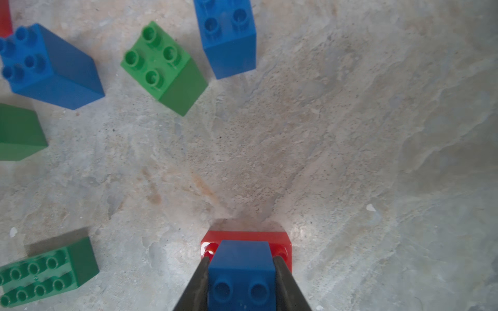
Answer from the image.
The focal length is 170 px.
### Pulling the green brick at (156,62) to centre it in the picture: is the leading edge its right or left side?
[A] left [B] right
B

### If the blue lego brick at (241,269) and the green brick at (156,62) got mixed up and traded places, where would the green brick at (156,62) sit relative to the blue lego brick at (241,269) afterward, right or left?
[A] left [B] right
B

